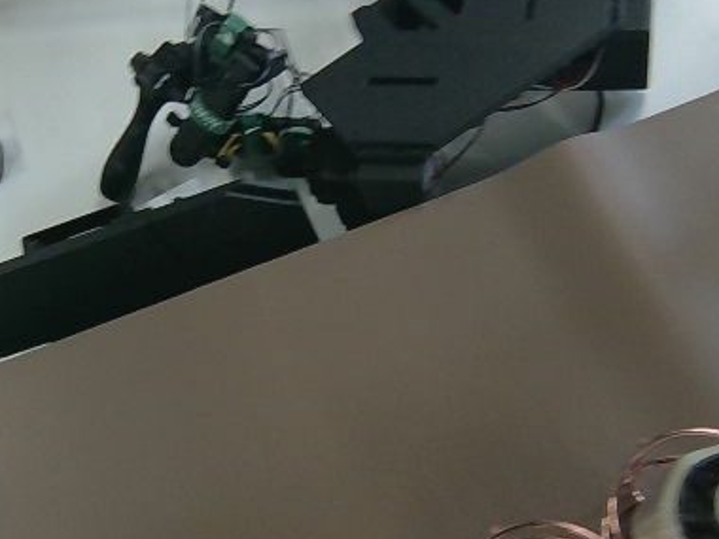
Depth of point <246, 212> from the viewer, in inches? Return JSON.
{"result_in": 25.2}

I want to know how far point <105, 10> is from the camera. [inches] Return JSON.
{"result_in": 35.7}

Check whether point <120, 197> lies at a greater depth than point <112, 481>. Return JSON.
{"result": true}

